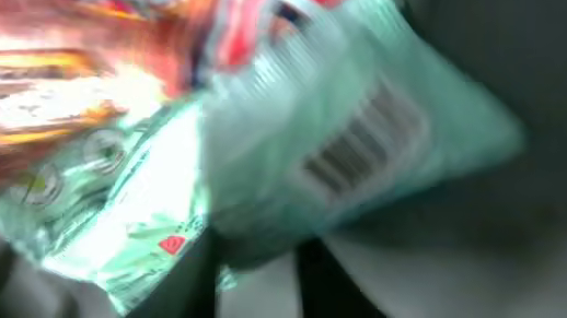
I need to move sideways to line up with the barcode seen at column 366, row 152, and the move is 1.1 inches to the right.
For a straight-on approach to the mint-green pack seen at column 348, row 120, shift the end effector 1.0 inches to the right and 1.3 inches up.
The mint-green pack seen at column 348, row 120 lies ahead of the gripper tips, along the gripper axis, by 0.5 inches.
Viewed through the wrist-mounted camera, the barcode seen at column 366, row 152 is displaced vertically from the gripper's boresight by 1.0 inches up.
